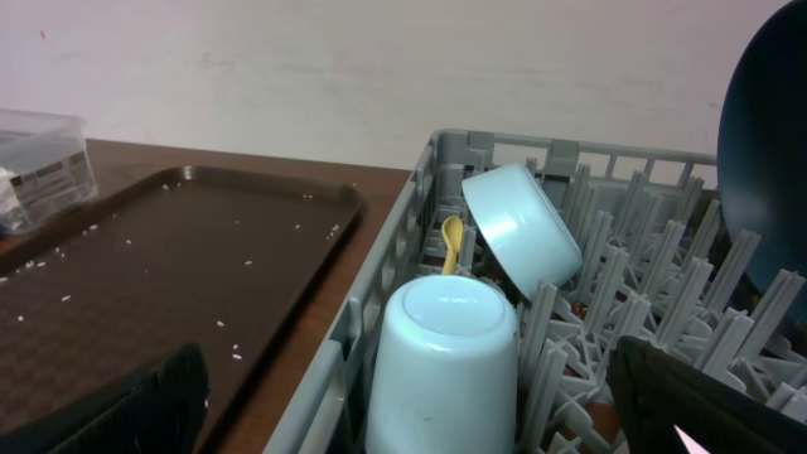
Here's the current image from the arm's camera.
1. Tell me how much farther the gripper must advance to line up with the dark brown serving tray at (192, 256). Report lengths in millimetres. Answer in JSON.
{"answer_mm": 290}
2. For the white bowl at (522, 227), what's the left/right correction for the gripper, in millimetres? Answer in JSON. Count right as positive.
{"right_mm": 84}
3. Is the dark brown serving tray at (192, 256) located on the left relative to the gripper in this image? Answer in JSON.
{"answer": true}
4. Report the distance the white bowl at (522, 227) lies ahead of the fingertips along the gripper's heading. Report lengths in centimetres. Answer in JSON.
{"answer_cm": 18.8}
